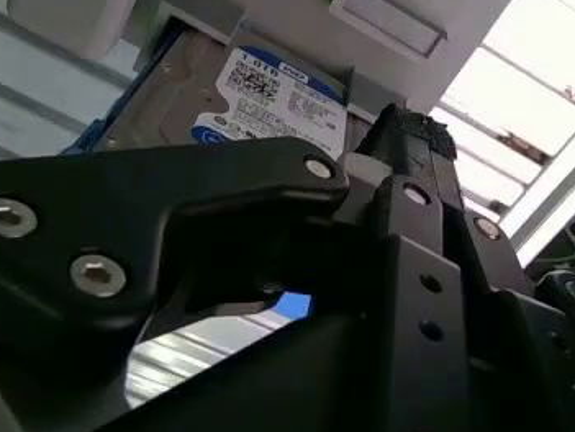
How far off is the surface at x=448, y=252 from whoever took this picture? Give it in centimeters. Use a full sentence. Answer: The surface at x=448, y=252 appears at a camera distance of 12.3 centimeters.
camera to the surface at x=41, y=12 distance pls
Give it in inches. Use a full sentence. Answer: From where the picture was taken, the surface at x=41, y=12 is about 7.3 inches away.
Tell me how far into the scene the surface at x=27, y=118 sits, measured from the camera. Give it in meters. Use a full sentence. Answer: The surface at x=27, y=118 has a depth from the camera of 0.377 meters.
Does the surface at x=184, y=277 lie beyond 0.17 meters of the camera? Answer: No
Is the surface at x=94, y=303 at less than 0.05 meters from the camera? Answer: No
